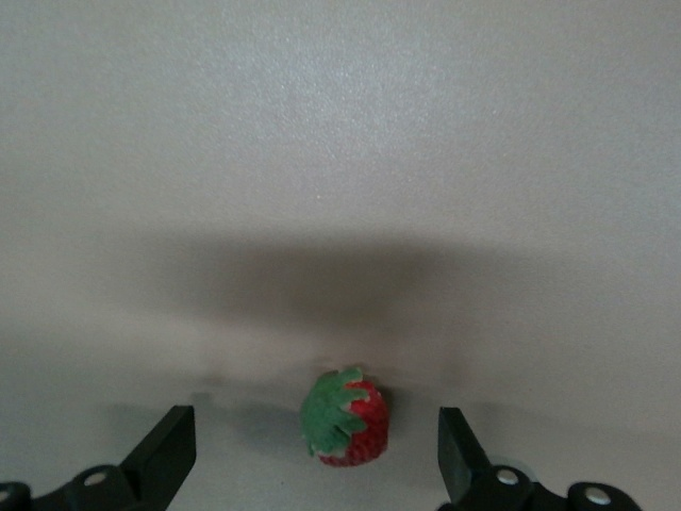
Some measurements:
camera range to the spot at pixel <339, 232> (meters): 0.143
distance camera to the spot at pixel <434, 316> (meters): 0.148
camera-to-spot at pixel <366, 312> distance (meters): 0.148
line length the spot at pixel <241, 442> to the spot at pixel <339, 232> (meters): 0.090
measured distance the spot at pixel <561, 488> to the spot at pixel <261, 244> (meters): 0.150
